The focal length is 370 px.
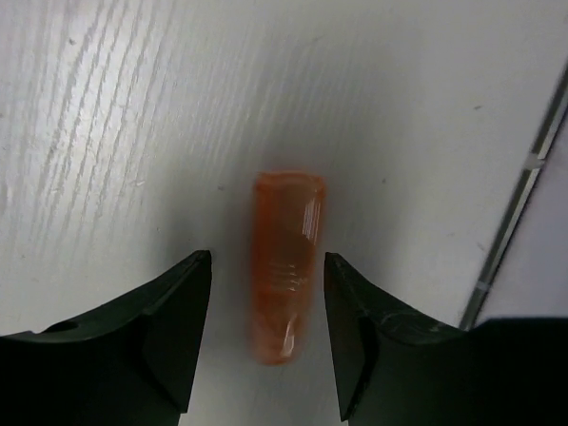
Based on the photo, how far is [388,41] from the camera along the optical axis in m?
0.149

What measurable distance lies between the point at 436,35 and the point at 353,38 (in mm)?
36

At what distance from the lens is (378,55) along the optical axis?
14.9 centimetres

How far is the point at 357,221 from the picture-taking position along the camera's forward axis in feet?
0.537

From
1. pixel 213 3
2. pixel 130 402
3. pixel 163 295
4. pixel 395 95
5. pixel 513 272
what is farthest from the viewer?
pixel 513 272

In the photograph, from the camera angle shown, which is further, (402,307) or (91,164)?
(91,164)

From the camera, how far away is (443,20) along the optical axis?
0.152 metres

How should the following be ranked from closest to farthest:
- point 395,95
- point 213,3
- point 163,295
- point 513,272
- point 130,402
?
point 130,402 < point 163,295 < point 213,3 < point 395,95 < point 513,272

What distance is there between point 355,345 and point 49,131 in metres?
0.124

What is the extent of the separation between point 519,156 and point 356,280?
0.392 ft

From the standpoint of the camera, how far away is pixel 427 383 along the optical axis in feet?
0.165

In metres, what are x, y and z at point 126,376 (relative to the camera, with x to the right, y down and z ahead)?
(-0.030, 0.031, 0.069)

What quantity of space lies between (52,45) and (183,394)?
12.1 cm

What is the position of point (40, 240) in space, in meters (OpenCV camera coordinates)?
(-0.091, 0.010, 0.137)

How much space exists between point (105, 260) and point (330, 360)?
0.111 metres

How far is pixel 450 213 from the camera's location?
0.173 m

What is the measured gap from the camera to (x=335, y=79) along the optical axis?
0.485 ft

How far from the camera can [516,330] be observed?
33 millimetres

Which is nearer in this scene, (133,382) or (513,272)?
(133,382)

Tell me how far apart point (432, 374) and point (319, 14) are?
13.3 cm

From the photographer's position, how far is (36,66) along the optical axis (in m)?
0.125

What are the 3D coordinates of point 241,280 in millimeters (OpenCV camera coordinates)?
(-18, 28, 158)

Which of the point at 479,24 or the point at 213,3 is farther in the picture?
the point at 479,24
